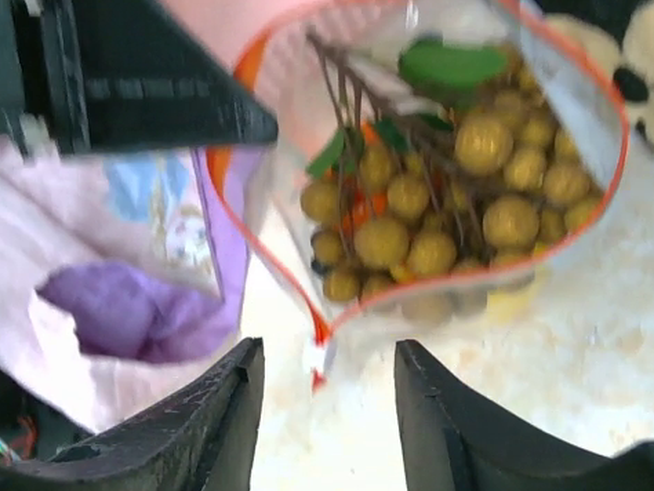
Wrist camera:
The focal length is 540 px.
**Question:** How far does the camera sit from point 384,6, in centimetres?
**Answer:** 44.5cm

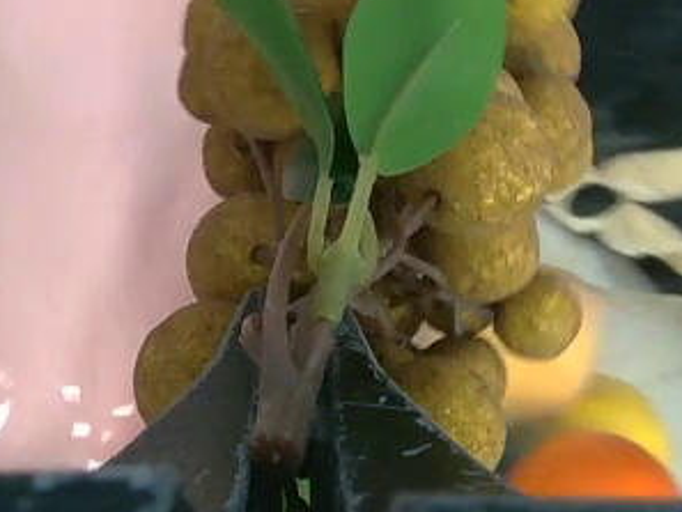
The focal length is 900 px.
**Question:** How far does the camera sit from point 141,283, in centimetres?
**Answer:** 40.1cm

